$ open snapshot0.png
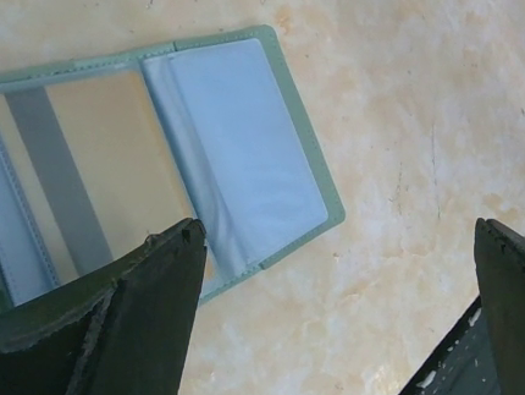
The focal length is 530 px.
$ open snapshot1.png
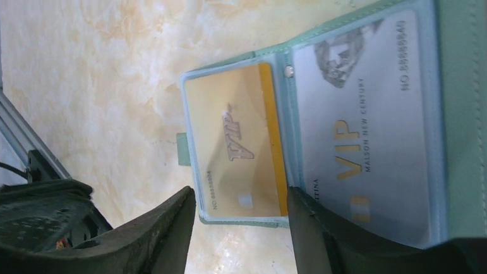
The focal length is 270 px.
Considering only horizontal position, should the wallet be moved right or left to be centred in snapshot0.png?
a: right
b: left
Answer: a
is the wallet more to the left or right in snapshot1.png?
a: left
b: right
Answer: b
